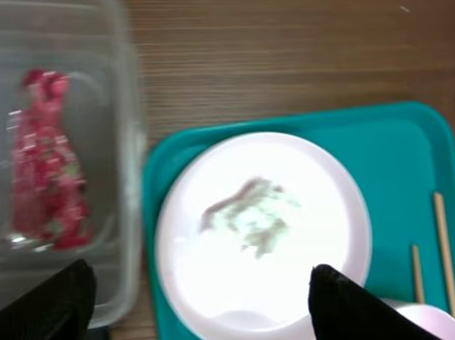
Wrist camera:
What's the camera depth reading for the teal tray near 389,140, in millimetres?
approx. 320 mm

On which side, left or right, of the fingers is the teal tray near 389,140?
right

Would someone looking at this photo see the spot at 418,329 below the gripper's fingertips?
yes

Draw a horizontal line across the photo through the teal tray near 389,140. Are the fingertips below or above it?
below

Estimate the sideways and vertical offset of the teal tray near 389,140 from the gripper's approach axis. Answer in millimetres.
right: 183 mm, down: 50 mm

